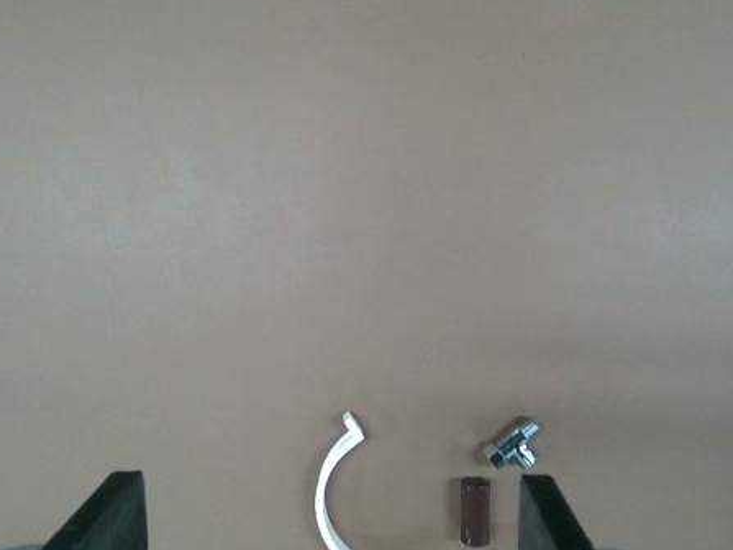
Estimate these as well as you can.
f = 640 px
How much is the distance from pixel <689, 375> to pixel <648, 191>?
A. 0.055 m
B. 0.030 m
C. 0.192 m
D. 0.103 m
C
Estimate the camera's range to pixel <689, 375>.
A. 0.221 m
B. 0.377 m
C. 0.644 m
C
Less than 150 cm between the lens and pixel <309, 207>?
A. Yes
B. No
A
